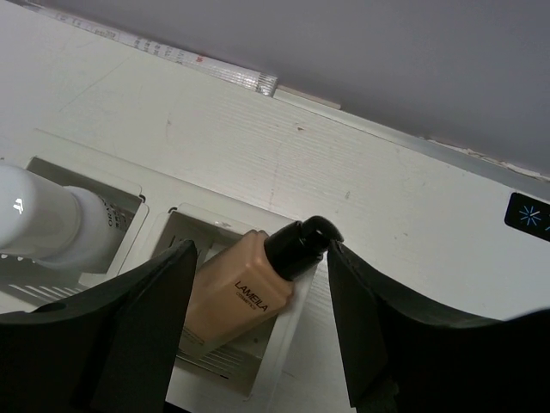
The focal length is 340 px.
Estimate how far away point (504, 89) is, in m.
0.251
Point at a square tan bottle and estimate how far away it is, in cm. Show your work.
Pixel: (243, 287)
Endpoints: (229, 249), (276, 313)
Span in pixels = sqrt((276 - 229)^2 + (313 - 249)^2) = 79 px
Actual span ≈ 4.0 cm
Depth = focal length * actual span / span in pixels = 340 * 4.0 / 79 = 17.2 cm
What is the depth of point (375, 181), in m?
0.318
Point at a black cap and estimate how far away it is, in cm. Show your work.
Pixel: (296, 247)
Endpoints: (271, 264), (332, 223)
Span in pixels = sqrt((332 - 271)^2 + (264 - 223)^2) = 73 px
Actual span ≈ 3.5 cm
Depth = focal length * actual span / span in pixels = 340 * 3.5 / 73 = 16.3 cm
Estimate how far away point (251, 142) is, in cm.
33.3
